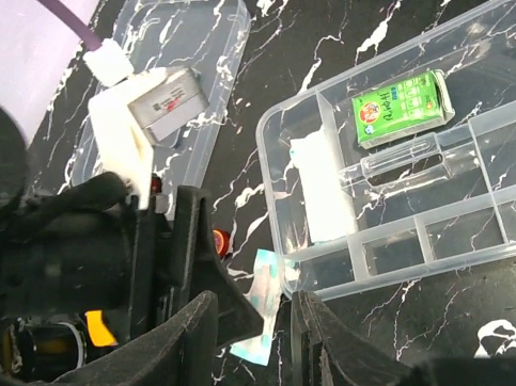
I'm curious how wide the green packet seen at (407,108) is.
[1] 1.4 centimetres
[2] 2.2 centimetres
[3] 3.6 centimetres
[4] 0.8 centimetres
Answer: [3]
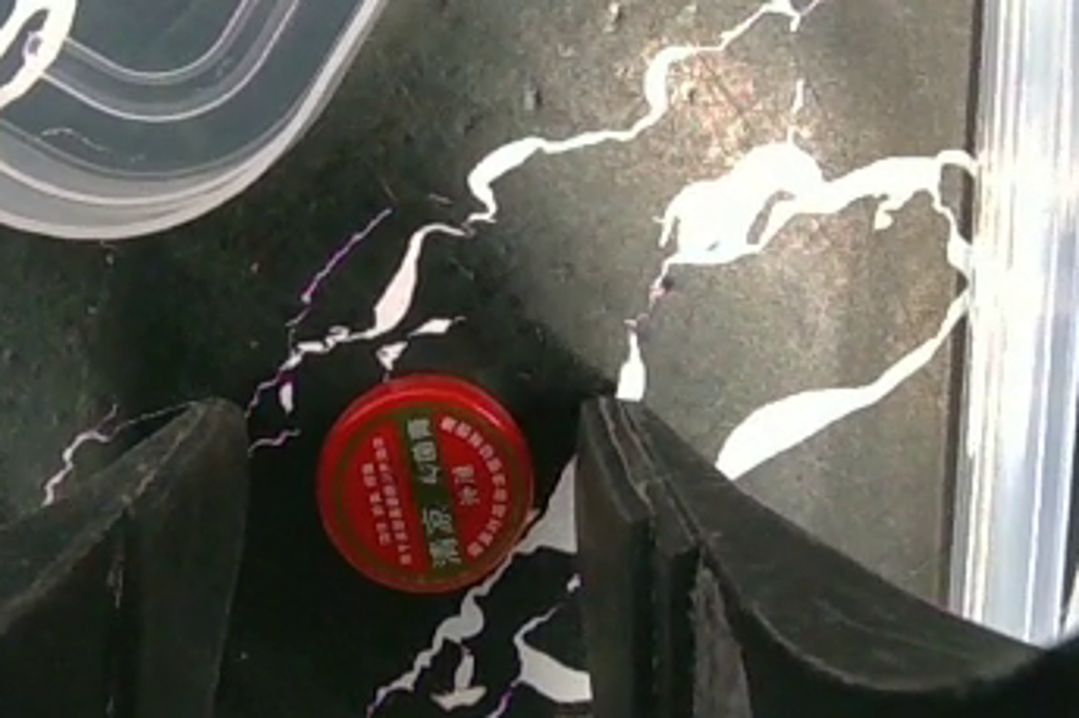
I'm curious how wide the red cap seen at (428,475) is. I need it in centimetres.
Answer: 2.6 centimetres
